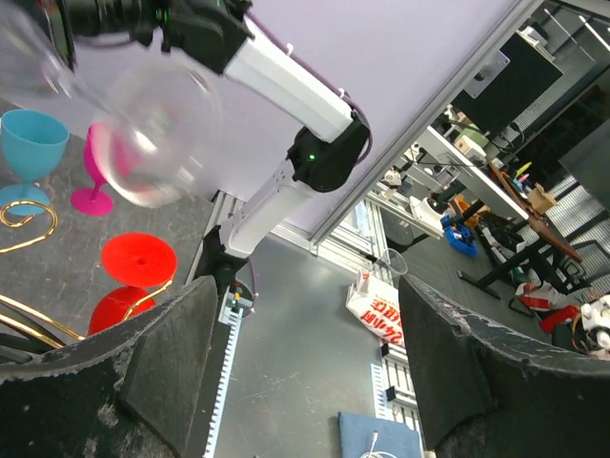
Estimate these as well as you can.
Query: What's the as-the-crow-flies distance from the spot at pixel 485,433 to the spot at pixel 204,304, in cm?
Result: Straight line: 9.1 cm.
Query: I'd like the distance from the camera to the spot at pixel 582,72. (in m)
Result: The depth is 4.012 m.
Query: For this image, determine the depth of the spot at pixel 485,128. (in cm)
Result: Looks like 94.4 cm.
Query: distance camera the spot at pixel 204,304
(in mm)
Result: 128 mm or so.
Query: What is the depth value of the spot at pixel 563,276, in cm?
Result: 347.1 cm or so.
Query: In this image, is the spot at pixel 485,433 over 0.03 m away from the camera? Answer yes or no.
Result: Yes
